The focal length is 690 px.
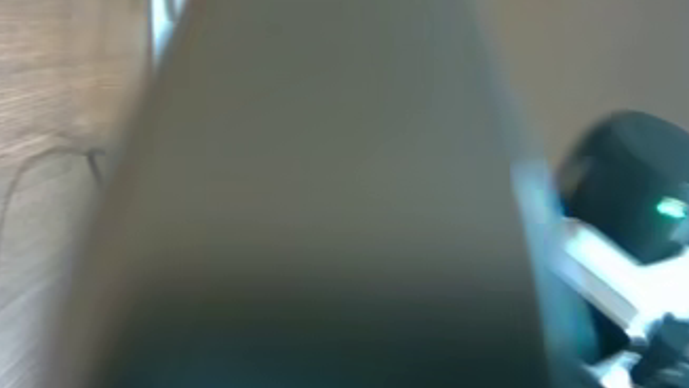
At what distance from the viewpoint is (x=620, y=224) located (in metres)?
0.30

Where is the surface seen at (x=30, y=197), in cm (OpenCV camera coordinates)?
(-19.1, 0.2, 41.6)

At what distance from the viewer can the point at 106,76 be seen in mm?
504

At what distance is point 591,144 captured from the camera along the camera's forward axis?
0.31 m

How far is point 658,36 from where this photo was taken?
95.1 cm

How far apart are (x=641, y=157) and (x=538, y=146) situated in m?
0.73

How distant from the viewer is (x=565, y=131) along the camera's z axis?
1.00 metres

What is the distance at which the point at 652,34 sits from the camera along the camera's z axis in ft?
3.12

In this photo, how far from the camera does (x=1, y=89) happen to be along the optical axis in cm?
37.7

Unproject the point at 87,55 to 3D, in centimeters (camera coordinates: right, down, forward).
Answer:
(-18.2, -9.8, 47.5)

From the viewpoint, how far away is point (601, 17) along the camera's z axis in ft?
3.11

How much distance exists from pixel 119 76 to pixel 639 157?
1.290ft

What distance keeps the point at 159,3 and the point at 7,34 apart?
223mm

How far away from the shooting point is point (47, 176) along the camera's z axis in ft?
1.42

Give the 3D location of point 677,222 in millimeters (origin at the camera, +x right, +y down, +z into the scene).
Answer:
(142, 12, 292)
